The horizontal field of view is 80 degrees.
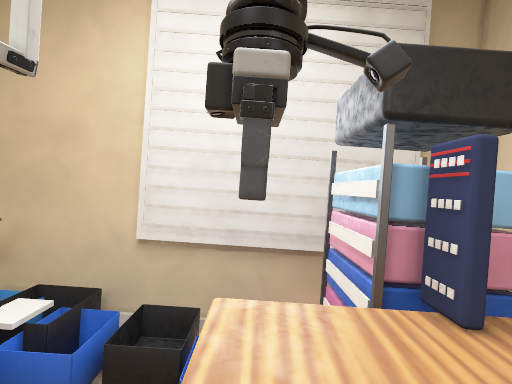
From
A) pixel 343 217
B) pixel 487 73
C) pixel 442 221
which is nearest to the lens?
pixel 442 221

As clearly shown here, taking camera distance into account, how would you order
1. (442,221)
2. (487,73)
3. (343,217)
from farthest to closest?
(343,217)
(487,73)
(442,221)

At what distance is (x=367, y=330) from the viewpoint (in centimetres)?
62.1

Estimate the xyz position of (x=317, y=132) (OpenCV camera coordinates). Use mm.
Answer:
(421, -408, 2107)

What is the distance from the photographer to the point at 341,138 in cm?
128.9

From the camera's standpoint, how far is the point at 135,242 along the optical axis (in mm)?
2155

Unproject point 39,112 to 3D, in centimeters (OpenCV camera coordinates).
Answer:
(-150.7, -55.4, 214.2)

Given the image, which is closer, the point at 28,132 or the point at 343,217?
the point at 343,217

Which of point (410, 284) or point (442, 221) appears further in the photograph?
point (410, 284)

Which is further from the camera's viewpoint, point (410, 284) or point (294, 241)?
point (294, 241)

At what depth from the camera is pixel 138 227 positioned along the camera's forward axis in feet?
6.896

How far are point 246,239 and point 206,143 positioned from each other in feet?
2.335

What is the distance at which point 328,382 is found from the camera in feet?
1.446

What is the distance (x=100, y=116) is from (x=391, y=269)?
82.06 inches

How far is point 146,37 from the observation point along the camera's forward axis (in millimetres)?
2139

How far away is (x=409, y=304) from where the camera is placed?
855 mm

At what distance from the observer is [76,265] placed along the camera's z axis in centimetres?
215.5

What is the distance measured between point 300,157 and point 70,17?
186.7 cm

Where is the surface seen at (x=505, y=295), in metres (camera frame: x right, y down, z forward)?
(0.700, 0.290, 0.863)

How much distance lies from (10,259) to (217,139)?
167.6cm

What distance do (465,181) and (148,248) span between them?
1960 millimetres

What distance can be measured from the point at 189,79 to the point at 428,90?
1630 millimetres

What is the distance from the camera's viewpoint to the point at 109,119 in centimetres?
214.4
